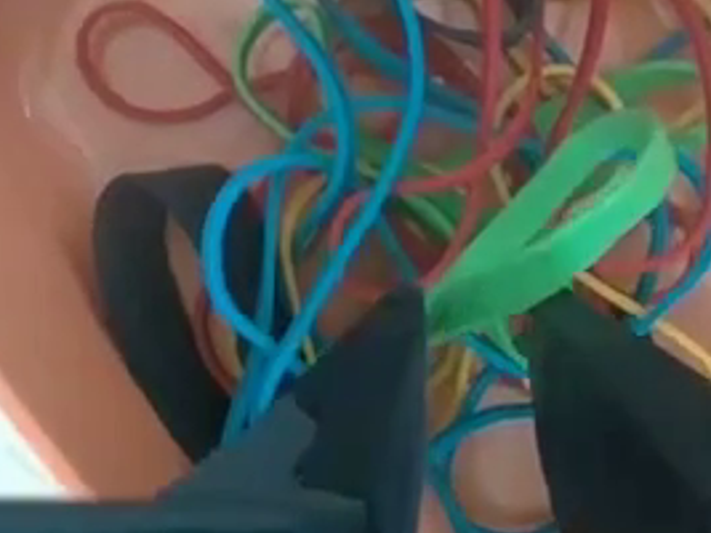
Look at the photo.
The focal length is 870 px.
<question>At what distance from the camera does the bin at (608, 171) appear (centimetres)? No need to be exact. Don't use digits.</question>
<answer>twelve centimetres</answer>
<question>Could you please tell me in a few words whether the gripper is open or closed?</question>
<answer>Partly open</answer>
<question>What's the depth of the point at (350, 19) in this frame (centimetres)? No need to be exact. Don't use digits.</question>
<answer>fifteen centimetres</answer>
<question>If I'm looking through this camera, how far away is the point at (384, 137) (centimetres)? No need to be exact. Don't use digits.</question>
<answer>fifteen centimetres</answer>
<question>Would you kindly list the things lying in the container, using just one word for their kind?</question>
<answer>Bands</answer>
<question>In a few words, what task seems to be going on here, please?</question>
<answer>Picking up a green rubber band</answer>
